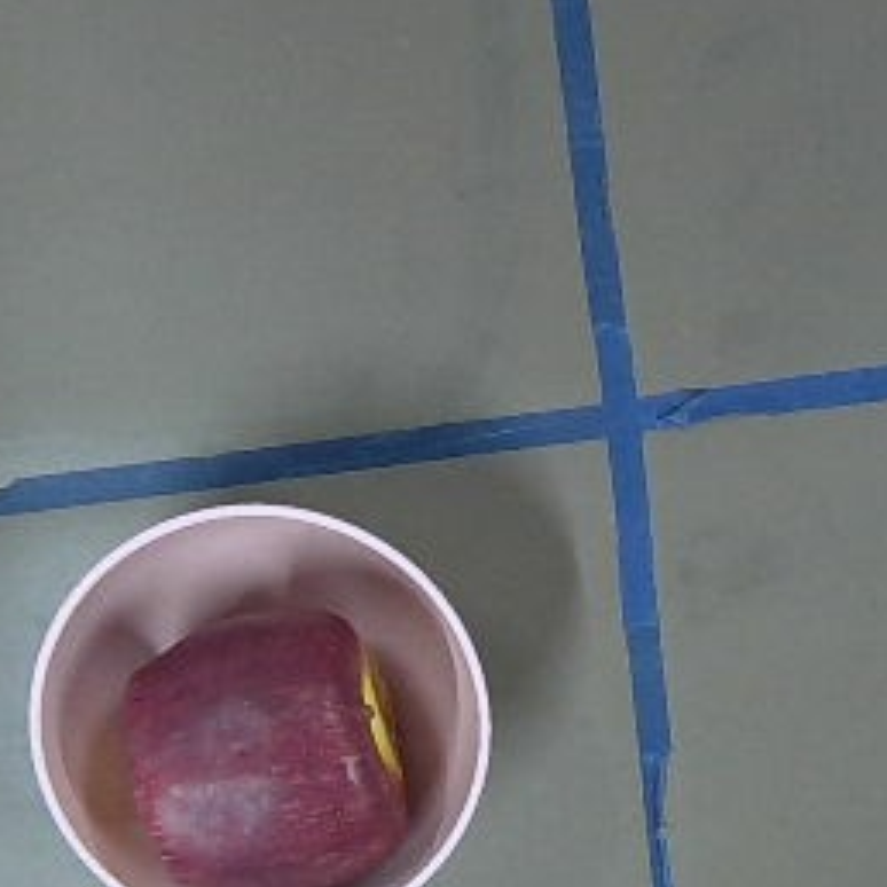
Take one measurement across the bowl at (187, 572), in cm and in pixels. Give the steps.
True size ≈ 12.0 cm
Edge pixels: (29, 725), (489, 725)
Size in pixels = 489 - 29 = 460 px
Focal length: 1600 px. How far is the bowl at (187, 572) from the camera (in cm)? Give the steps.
Depth = focal length · true size / size in pixels = 1600 · 12.0 / 460 = 41.7 cm
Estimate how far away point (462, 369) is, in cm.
44.8
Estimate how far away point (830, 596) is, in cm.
46.2
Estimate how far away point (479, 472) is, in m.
0.455
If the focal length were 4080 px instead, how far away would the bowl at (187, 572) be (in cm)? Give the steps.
Depth = focal length · true size / size in pixels = 4080 · 12.0 / 460 = 106.4 cm
